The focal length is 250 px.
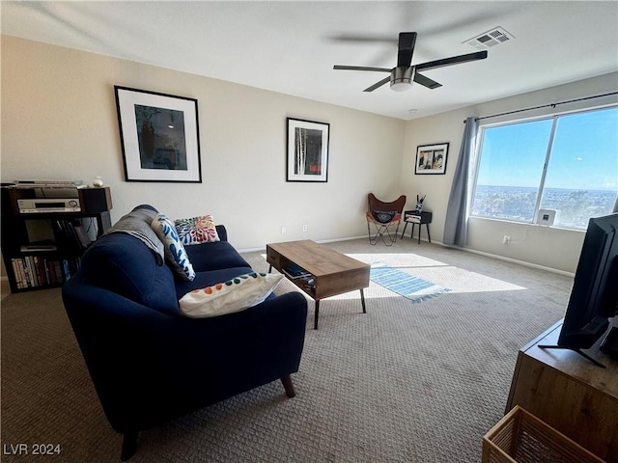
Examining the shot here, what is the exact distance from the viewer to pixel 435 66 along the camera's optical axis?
6.61ft

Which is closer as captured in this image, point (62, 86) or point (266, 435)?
point (266, 435)

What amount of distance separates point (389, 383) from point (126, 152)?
3430 mm

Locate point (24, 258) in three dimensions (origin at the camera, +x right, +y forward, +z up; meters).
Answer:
(-2.69, 2.34, -0.25)

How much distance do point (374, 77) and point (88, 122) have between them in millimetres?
3260

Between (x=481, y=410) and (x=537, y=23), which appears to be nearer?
(x=481, y=410)

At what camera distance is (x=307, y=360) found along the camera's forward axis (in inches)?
63.1

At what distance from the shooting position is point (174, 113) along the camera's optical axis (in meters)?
2.99

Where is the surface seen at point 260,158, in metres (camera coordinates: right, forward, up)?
(-0.72, 3.64, 1.08)

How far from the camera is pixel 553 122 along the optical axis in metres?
3.19

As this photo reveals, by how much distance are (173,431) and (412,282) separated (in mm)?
2530

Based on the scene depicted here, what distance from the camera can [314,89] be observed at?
3.46 meters

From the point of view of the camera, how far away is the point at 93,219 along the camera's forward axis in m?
2.71

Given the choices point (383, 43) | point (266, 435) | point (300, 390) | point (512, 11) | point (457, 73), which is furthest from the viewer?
point (457, 73)

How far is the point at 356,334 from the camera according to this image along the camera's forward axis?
188 cm

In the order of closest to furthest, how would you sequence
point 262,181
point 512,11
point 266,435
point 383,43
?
point 266,435, point 512,11, point 383,43, point 262,181

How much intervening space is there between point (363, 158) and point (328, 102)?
3.90 feet

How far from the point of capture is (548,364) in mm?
957

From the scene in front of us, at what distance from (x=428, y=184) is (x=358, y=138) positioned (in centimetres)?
160

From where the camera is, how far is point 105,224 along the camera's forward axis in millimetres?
2639

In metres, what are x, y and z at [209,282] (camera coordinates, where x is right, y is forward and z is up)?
(-0.68, 1.68, -0.34)

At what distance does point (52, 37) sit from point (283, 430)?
12.3 feet

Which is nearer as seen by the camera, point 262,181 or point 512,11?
point 512,11
